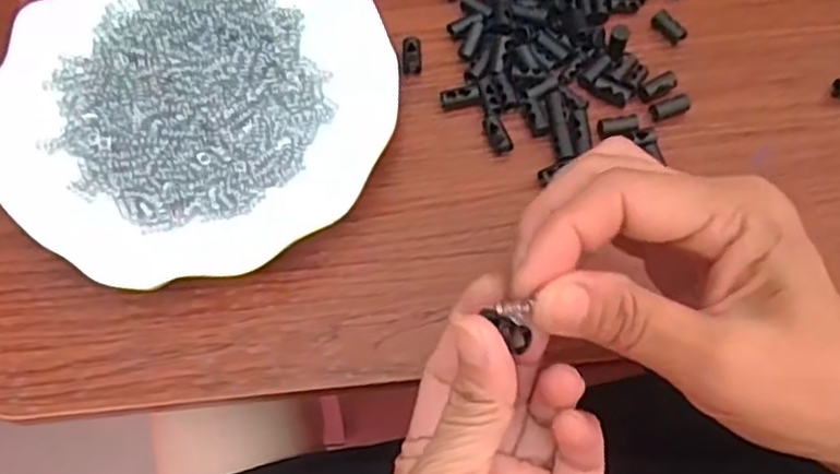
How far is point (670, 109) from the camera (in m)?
0.354
